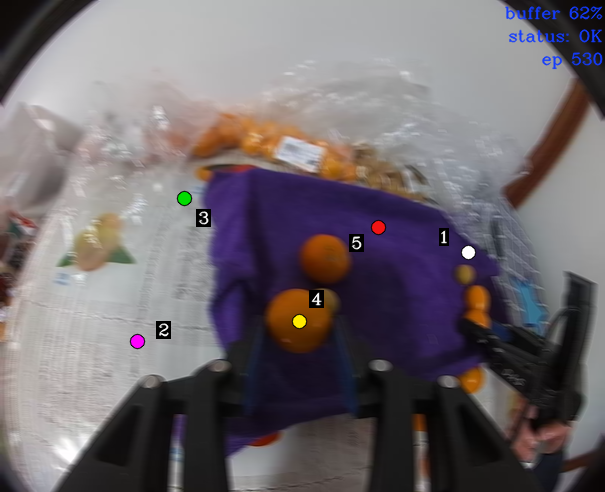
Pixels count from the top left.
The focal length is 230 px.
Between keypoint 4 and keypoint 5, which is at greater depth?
keypoint 5
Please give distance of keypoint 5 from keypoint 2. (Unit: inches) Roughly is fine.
11
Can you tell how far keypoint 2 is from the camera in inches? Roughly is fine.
5
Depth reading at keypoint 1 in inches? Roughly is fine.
11
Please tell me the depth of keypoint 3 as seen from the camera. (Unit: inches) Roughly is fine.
8
